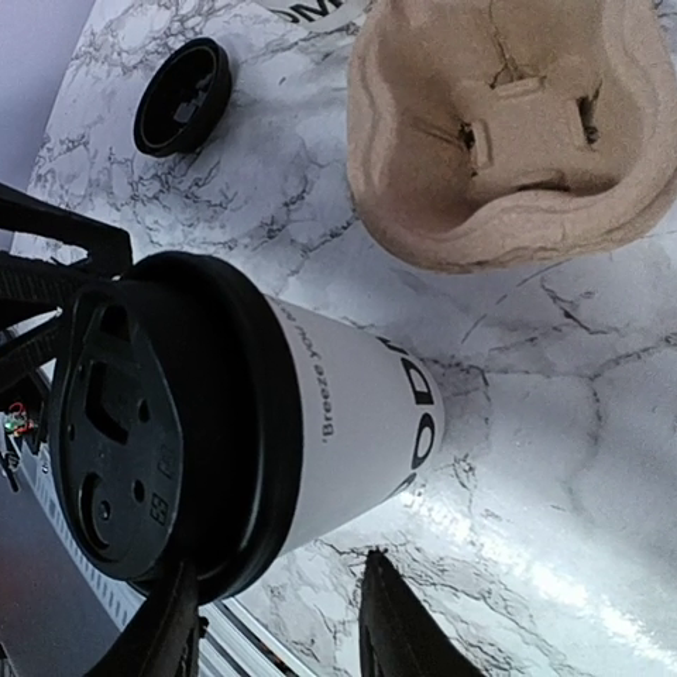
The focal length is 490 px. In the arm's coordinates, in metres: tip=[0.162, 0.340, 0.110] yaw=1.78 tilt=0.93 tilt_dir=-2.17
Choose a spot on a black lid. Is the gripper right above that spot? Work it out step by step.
Black lid: pixel (189, 92)
Spot straight below the gripper: (460, 503)
Offset right in the picture: about -0.163 m
Offset up in the picture: about 0.257 m
Picture right, in the arm's axes = (cos(yaw), sin(yaw)) = (cos(1.78), sin(1.78)) = (-0.208, 0.978)
Picture up, in the arm's axes = (-sin(yaw), cos(yaw)) = (-0.978, -0.208)
Move = offset right * picture right + offset up * picture up = -0.163 * (-0.208, 0.978) + 0.257 * (-0.978, -0.208) = (-0.217, -0.213) m
Goal = tip + move = (0.162, 0.340) + (-0.217, -0.213) = (-0.055, 0.127) m
Length of the move = sqrt((-0.217)^2 + (-0.213)^2) = 0.304 m
Lined up (within 0.02 m)? 0.304 >= 0.02, so no
